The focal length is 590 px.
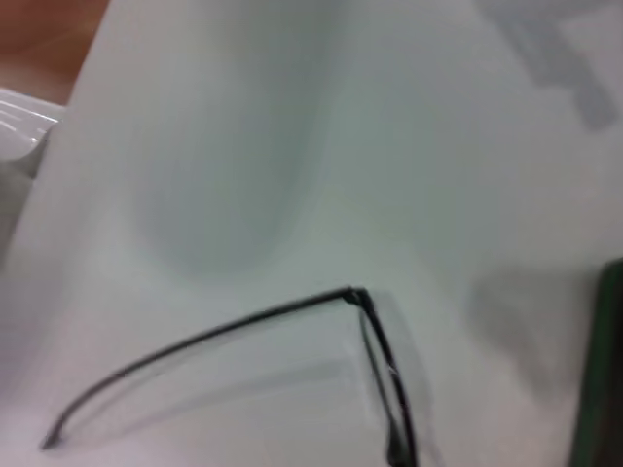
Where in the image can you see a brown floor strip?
(39, 40)

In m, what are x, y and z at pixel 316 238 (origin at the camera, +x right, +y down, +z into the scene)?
(0.000, 0.002, 0.260)

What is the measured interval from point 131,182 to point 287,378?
108mm

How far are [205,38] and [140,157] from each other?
60 millimetres

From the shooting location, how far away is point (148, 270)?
9.91 inches

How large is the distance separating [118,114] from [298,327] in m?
0.121

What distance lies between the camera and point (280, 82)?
0.265 meters

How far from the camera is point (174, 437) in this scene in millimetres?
246

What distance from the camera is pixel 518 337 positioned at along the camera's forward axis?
0.264m

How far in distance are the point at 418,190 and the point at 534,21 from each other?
100 millimetres

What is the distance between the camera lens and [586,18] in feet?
0.936

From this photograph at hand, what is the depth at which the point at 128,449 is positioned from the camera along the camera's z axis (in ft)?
0.801

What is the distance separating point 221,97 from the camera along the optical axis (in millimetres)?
261

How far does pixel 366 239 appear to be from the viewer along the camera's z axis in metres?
0.262

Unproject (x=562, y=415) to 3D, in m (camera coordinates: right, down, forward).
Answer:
(0.107, 0.080, 0.262)
